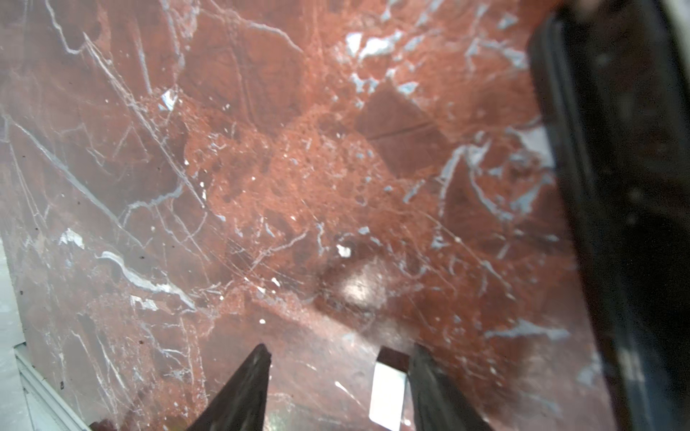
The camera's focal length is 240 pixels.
What is the distance between the camera and the bright staple strip located at (389, 392)? Roughly is fine.
Answer:
approx. 4 inches
Depth to the spot at pixel (228, 243), please. Roughly is fine.
Answer:
approx. 5 inches
What's the range from the camera to the spot at pixel (479, 293)? Roughly is fine.
Answer:
approx. 3 inches
Along the viewing direction, how far away is the spot at pixel (514, 121)? Roughly is fine.
Answer:
approx. 3 inches
What's the range from the camera to the spot at pixel (440, 154)? Roughly is fine.
Answer:
approx. 3 inches
